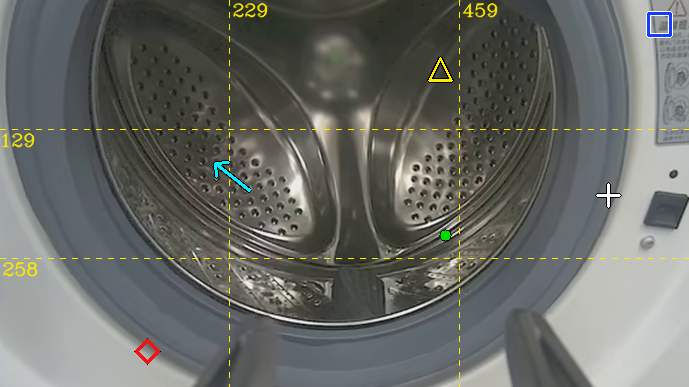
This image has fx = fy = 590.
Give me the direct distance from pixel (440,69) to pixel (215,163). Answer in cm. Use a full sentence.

The distance from pixel (440,69) to pixel (215,163) is 28.4 cm.

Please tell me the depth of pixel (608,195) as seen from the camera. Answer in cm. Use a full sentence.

Pixel (608,195) is at a depth of 34.2 cm.

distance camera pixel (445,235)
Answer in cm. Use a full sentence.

Pixel (445,235) is at a depth of 73.3 cm.

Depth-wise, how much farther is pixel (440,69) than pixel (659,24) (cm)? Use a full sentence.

The depth gap between pixel (659,24) and the farther pixel (440,69) is 34.5 cm.

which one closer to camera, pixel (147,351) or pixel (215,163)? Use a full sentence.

Comparing pixel (147,351) with pixel (215,163), the nearer to the camera is pixel (147,351).

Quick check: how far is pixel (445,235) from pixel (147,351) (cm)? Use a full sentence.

The distance from pixel (445,235) to pixel (147,351) is 43.5 cm.

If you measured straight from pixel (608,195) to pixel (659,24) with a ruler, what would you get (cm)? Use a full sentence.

In the real scene, pixel (608,195) and pixel (659,24) are separated by 9.6 cm, point to point.

